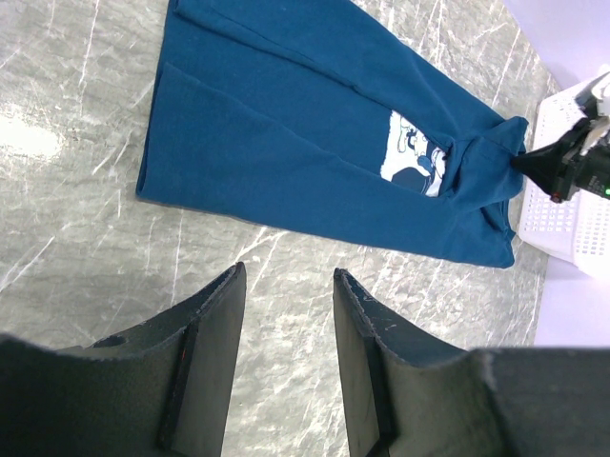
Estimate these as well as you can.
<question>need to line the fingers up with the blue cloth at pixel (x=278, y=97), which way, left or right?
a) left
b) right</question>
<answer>a) left</answer>
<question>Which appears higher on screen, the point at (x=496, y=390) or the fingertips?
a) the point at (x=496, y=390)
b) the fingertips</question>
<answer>b) the fingertips</answer>
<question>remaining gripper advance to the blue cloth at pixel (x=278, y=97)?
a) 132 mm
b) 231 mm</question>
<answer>b) 231 mm</answer>
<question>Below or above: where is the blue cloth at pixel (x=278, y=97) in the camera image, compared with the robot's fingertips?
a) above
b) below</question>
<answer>a) above</answer>
